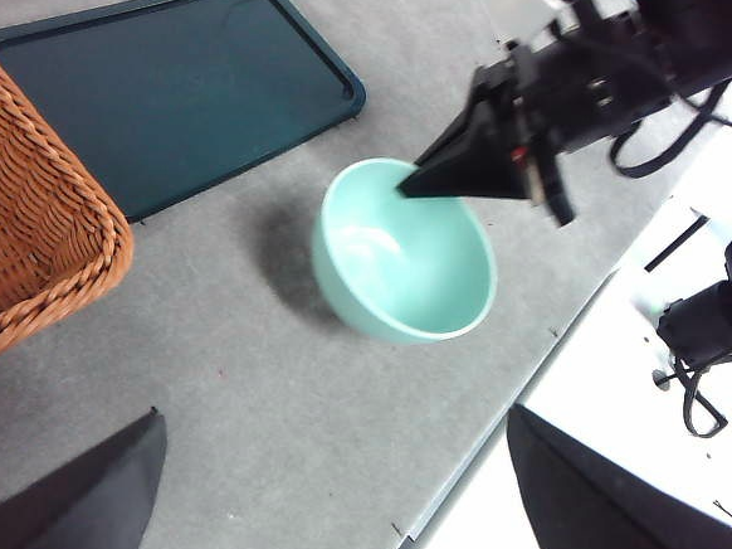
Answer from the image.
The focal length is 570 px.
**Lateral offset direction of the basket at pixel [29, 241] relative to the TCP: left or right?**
left

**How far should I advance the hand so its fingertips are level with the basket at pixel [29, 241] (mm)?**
205

